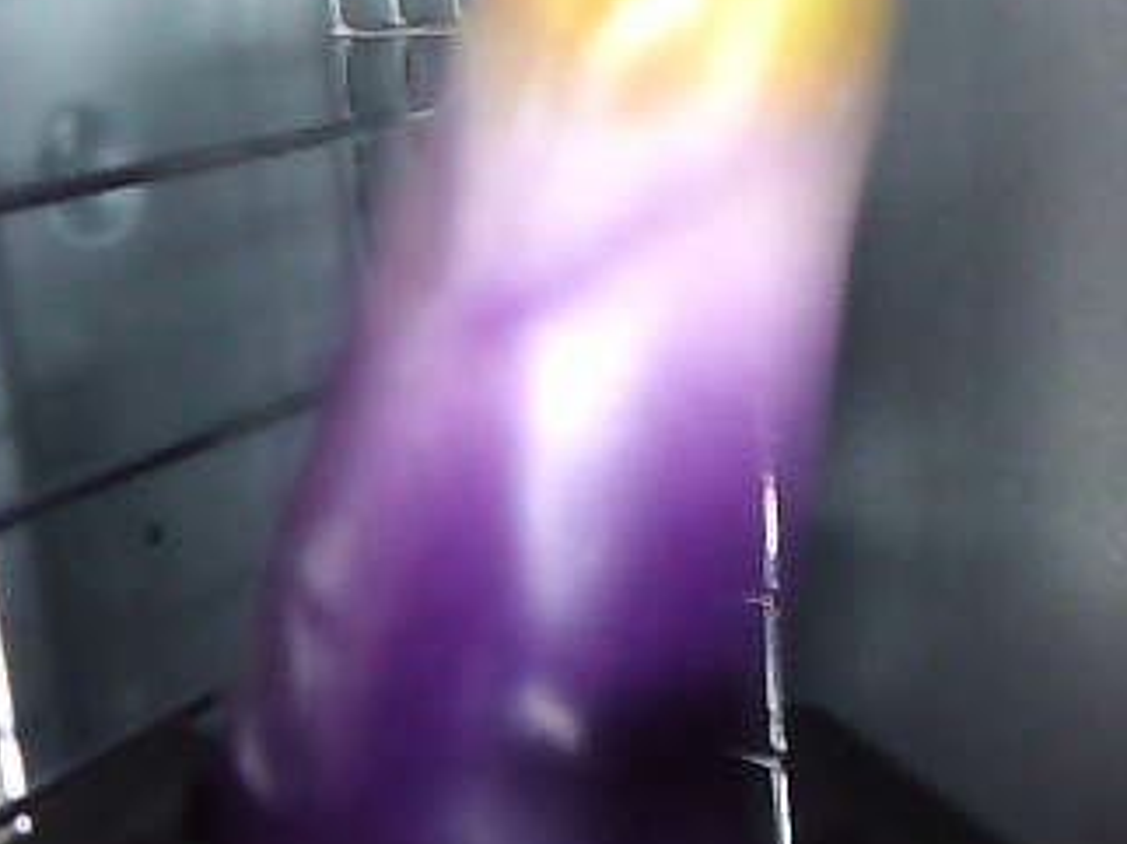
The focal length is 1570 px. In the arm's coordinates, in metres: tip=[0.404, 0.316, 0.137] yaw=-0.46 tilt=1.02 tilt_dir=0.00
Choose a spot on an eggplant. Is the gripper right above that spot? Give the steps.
Eggplant: pixel (551, 569)
Where the gripper would land: (502, 766)
Error right in the picture: about -0.010 m, ignoring height (the point only appears right of the landing spot because of the viewpoint)
Error up in the picture: about 0.017 m
Picture right, in the arm's axes = (cos(yaw), sin(yaw)) = (cos(-0.46), sin(-0.46)) = (0.896, -0.444)
Picture up, in the arm's axes = (-sin(yaw), cos(yaw)) = (0.444, 0.896)
Move = error right * picture right + error up * picture up = -0.010 * (0.896, -0.444) + 0.017 * (0.444, 0.896) = (-0.001, 0.020) m
New position = tip + move = (0.404, 0.316) + (-0.001, 0.020) = (0.403, 0.336) m
Distance to move = sqrt((-0.001)^2 + 0.020^2) = 0.02002 m
Lined up (within 0.02 m)? 0.02002 >= 0.02, so no
